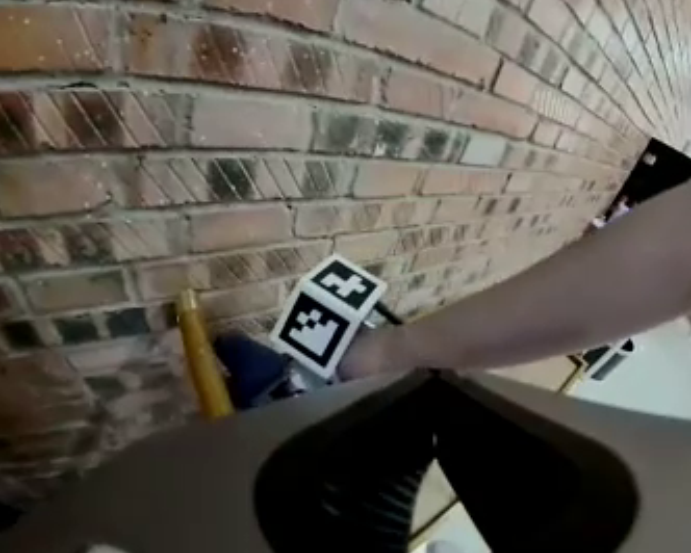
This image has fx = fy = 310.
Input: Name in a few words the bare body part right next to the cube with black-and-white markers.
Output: A person's arm
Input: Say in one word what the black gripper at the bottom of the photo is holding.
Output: Nothing
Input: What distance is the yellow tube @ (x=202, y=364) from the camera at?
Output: 31.2 cm
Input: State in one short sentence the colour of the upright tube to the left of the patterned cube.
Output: The tube is yellow.
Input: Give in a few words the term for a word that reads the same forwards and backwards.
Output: A palindrome
